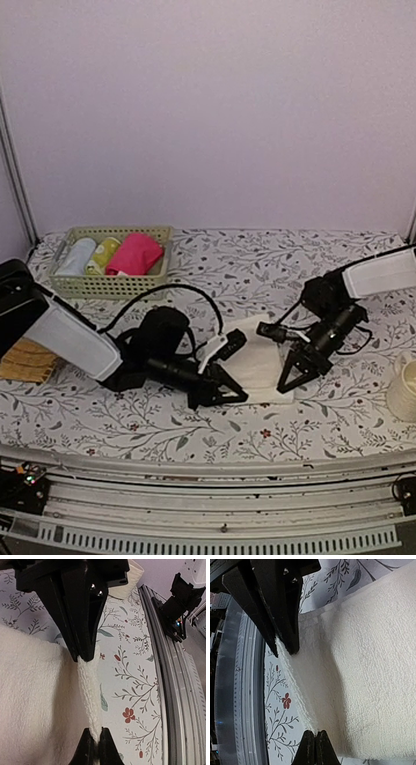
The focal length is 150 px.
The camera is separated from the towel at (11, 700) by 97 mm.
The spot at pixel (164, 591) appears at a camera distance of 562 mm.
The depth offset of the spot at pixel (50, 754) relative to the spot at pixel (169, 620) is -280 mm.
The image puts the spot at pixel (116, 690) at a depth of 170 mm.
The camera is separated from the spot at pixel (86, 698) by 103 mm.
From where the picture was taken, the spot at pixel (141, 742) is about 147 mm away.
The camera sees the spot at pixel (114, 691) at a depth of 168 mm.
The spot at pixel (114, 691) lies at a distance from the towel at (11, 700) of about 111 mm.
